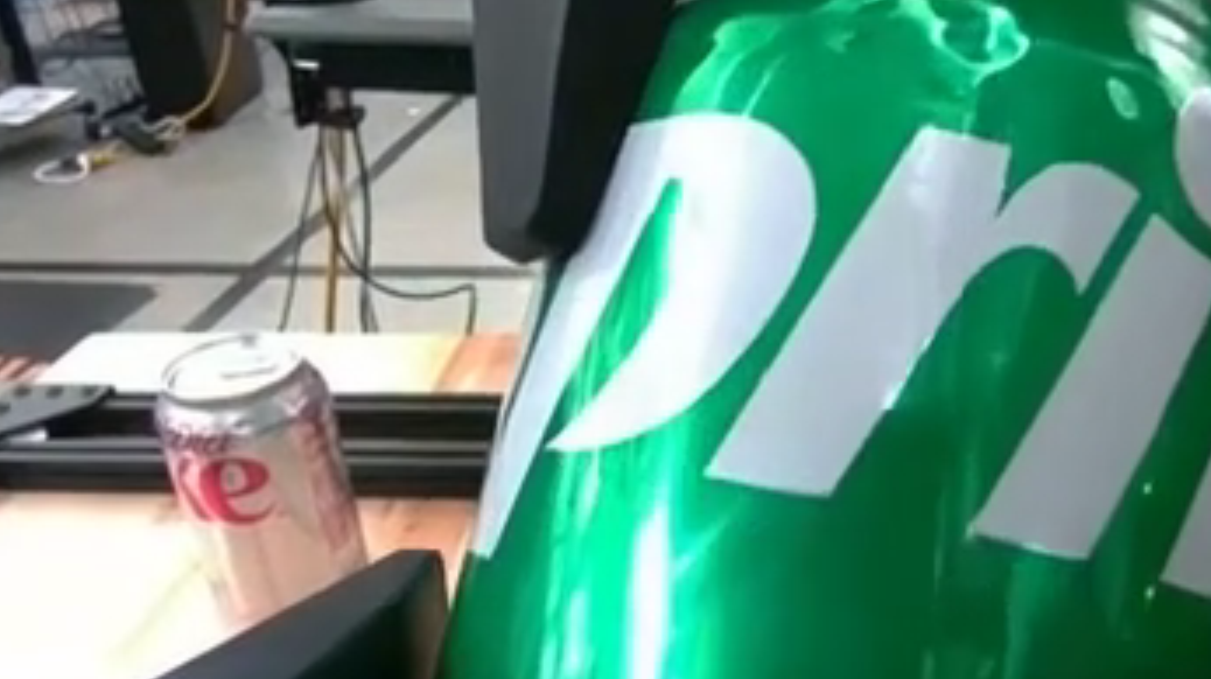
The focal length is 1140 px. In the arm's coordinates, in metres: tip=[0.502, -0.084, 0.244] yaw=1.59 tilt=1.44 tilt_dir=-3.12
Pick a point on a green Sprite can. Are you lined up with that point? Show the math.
Green Sprite can: pixel (855, 607)
Where the gripper would land, going straight down: (825, 603)
Gap right in the picture ≈ -0.002 m
Gap up in the picture ≈ -0.034 m
Picture right, in the arm's axes = (cos(yaw), sin(yaw)) = (cos(1.59), sin(1.59)) = (-0.019, 1.000)
Picture up, in the arm's axes = (-sin(yaw), cos(yaw)) = (-1.000, -0.019)
Move = gap right · picture right + gap up · picture up = -0.002 · (-0.019, 1.000) + (-0.034) · (-1.000, -0.019) = (0.034, -0.001) m
Goal = tip + move = (0.502, -0.084) + (0.034, -0.001) = (0.536, -0.085) m
Length of the move = √(0.034² + (-0.001)²) = 0.034 m
Lined up (within 0.02 m)? 0.034 ≥ 0.02, so no
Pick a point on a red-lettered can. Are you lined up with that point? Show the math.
Red-lettered can: pixel (246, 425)
Where the gripper would land, going straight down: (825, 603)
Gap right in the picture ≈ -0.191 m
Gap up in the picture ≈ 0.287 m
Picture right, in the arm's axes = (cos(yaw), sin(yaw)) = (cos(1.59), sin(1.59)) = (-0.019, 1.000)
Picture up, in the arm's axes = (-sin(yaw), cos(yaw)) = (-1.000, -0.019)
Move = gap right · picture right + gap up · picture up = -0.191 · (-0.019, 1.000) + 0.287 · (-1.000, -0.019) = (-0.283, -0.196) m
Goal = tip + move = (0.502, -0.084) + (-0.283, -0.196) = (0.219, -0.280) m
Length of the move = √((-0.283)² + (-0.196)²) = 0.344 m
Lined up (within 0.02 m)? 0.344 ≥ 0.02, so no
